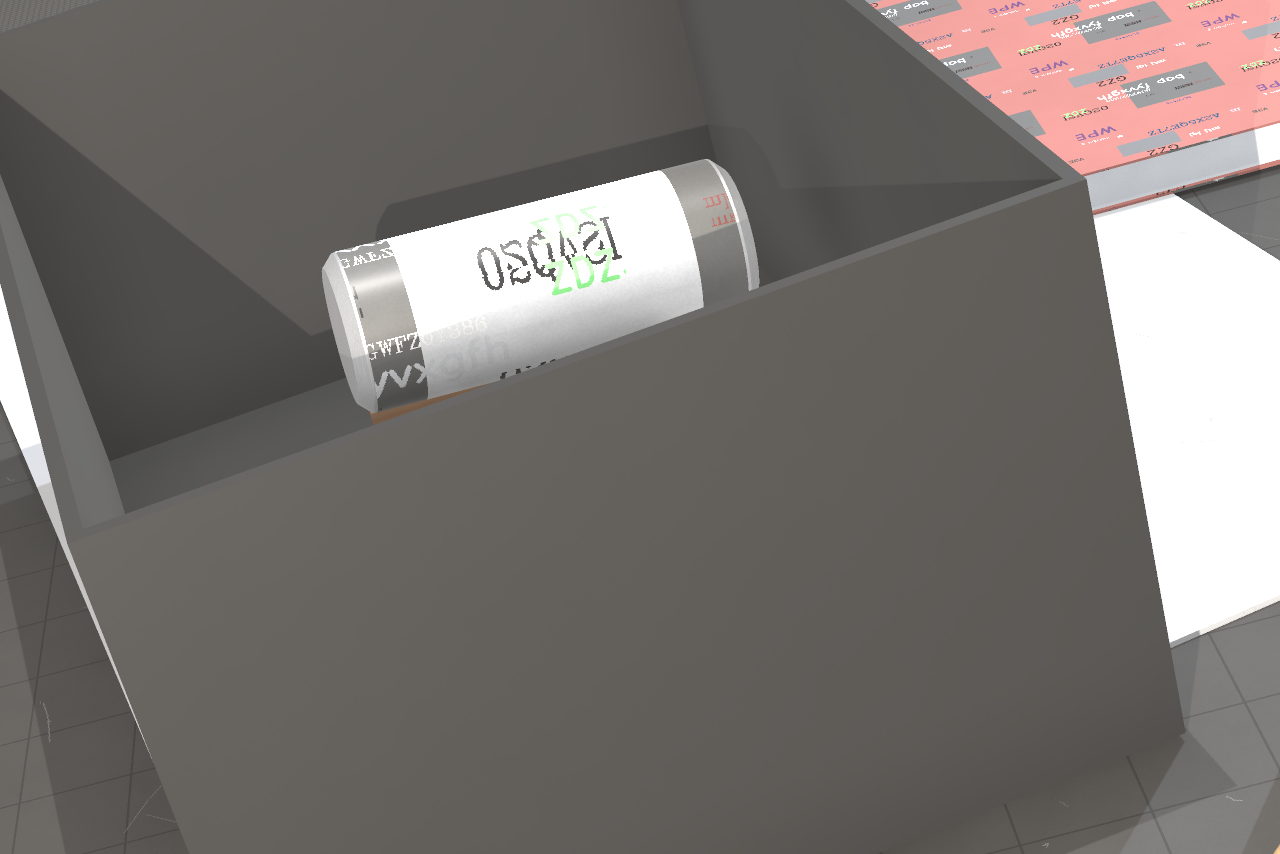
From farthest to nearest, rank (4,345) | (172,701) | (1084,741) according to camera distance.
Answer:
(4,345) > (1084,741) > (172,701)

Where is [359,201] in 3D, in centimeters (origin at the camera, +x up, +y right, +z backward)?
(8.3, -10.3, -106.5)

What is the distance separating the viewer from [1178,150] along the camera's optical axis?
3.484 ft

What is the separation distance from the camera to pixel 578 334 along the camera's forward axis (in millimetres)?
925

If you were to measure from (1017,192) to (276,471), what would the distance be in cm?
20.9

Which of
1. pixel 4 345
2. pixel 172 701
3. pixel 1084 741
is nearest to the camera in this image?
pixel 172 701

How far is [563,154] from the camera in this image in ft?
3.546

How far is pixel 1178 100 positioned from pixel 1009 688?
0.393 meters

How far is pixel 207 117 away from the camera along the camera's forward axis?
3.397ft

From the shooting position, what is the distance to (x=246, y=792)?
2.347ft

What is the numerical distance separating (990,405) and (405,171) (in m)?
0.387

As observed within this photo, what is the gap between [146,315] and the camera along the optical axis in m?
1.060

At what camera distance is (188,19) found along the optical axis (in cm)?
101.9

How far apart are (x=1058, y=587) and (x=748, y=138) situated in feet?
1.043

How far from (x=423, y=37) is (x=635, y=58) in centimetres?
8.1

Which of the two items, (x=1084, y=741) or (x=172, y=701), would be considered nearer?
(x=172, y=701)

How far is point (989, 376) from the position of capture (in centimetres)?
72.7

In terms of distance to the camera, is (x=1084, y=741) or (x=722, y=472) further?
(x=1084, y=741)

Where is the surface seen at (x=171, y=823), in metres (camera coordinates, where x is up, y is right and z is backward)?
(-0.119, -0.141, -0.874)

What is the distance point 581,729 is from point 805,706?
0.197 feet

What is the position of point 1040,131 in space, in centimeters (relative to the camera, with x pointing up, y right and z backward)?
(11.2, 15.1, -110.1)

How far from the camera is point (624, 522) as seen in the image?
71.4 cm

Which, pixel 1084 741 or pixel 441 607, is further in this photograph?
pixel 1084 741
